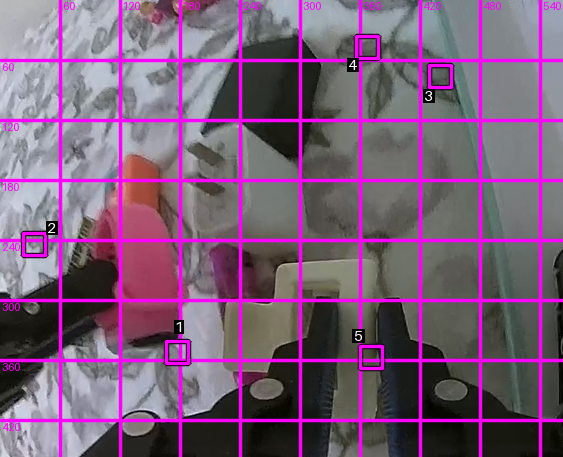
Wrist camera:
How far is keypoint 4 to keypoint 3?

1.7 inches

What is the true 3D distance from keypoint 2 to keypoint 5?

12.7 inches

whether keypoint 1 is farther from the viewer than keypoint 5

Yes

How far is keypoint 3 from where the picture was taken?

6.3 inches

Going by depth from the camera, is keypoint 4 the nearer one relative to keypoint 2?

Yes

